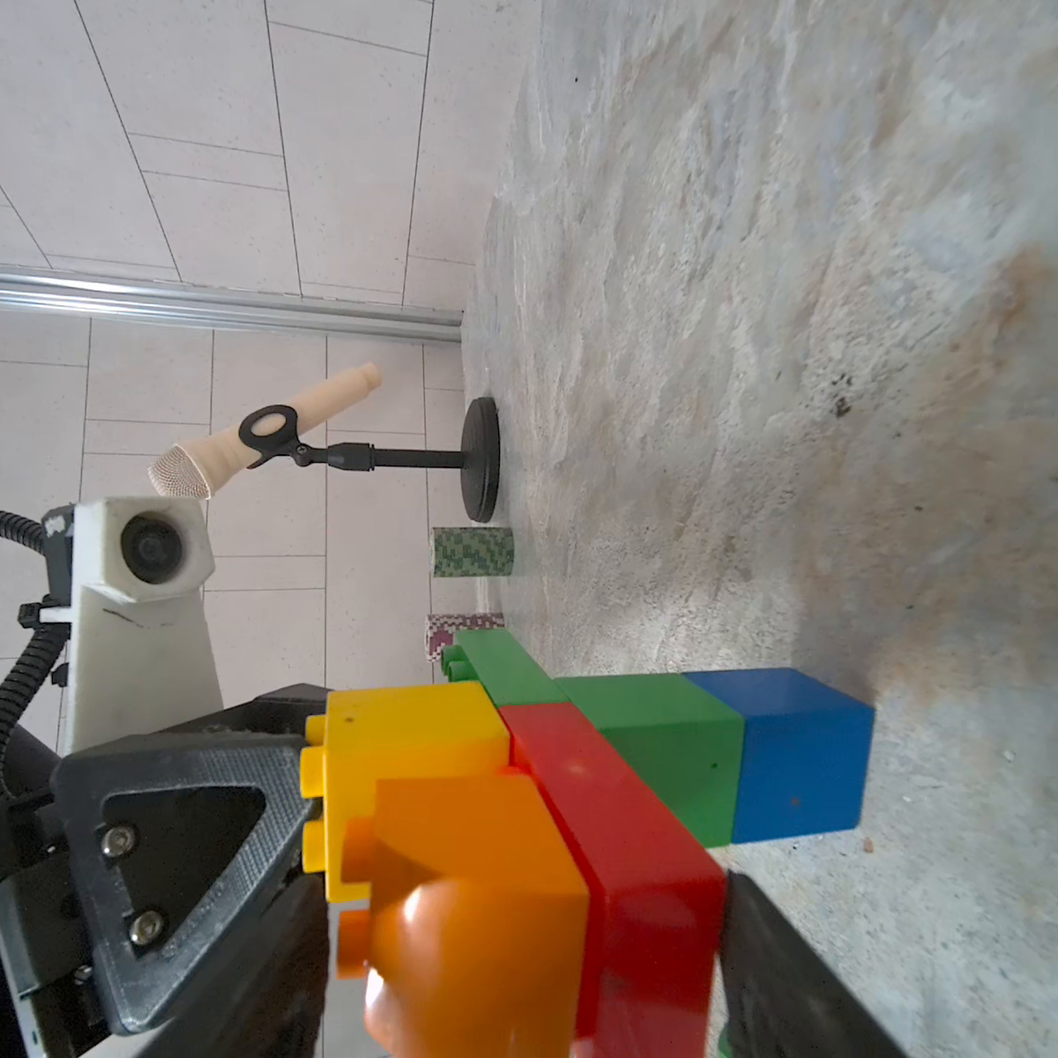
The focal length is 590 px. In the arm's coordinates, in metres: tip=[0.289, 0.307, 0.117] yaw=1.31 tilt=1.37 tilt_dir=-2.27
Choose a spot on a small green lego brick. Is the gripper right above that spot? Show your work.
Small green lego brick: pixel (677, 736)
Where the gripper would land: (1042, 835)
Gap right in the image ≈ -0.039 m
Gap up in the image ≈ 0.010 m
Image right, in the arm's axes = (cos(yaw), sin(yaw)) = (cos(1.31), sin(1.31)) = (0.258, 0.966)
Image up, in the arm's axes = (-sin(yaw), cos(yaw)) = (-0.966, 0.258)
Move = gap right × image right + gap up × image up = -0.039 × (0.258, 0.966) + 0.010 × (-0.966, 0.258) = (-0.020, -0.035) m
Target = tip + move = (0.289, 0.307) + (-0.020, -0.035) = (0.269, 0.272) m
Length of the move = √((-0.020)² + (-0.035)²) = 0.040 m
Lined up (within 0.02 m)? 0.040 ≥ 0.02, so no
